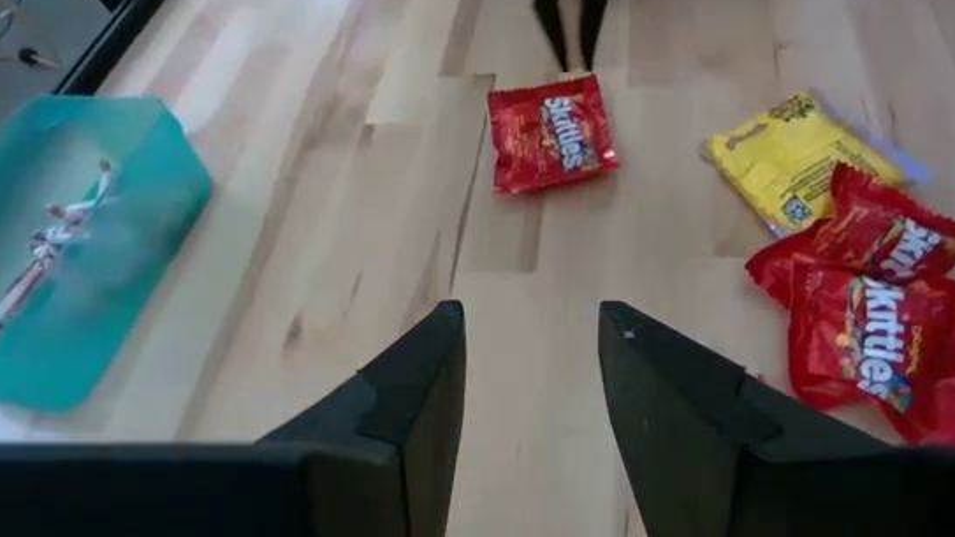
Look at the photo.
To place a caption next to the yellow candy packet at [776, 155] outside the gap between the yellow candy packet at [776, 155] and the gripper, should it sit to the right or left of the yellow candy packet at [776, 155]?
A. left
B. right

B

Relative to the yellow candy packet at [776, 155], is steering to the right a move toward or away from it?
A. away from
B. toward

B

